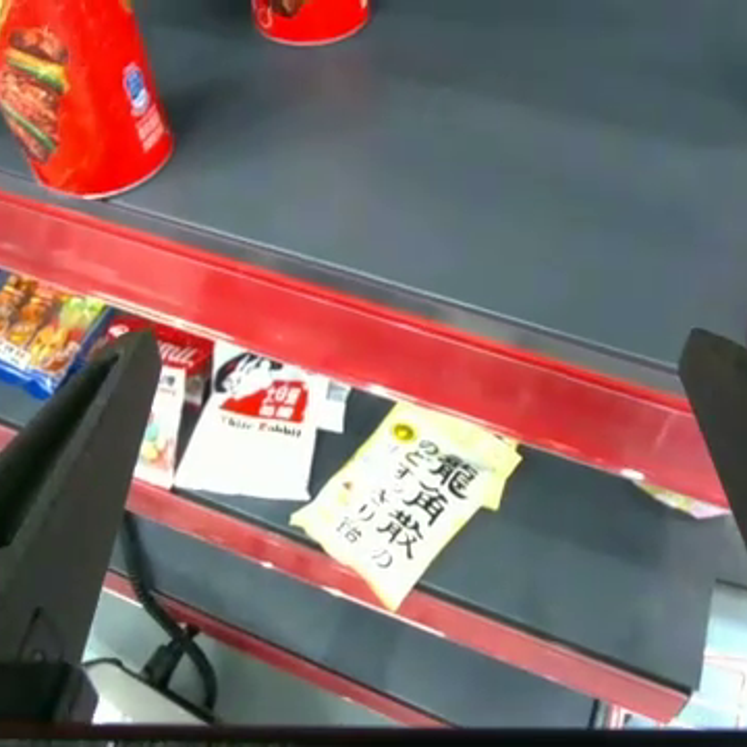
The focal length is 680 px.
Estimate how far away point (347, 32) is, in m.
0.38
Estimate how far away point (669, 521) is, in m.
0.64
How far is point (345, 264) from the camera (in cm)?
27.9
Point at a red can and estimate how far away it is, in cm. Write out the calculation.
Pixel: (57, 48)
Endpoints: (0, 107), (143, 59)
Span in pixels = √((143 - 0)² + (107 - 59)²) = 151 px
Actual span ≈ 5.9 cm
Distance from the camera = focal length · actual span / span in pixels = 680 · 5.9 / 151 = 26.6 cm
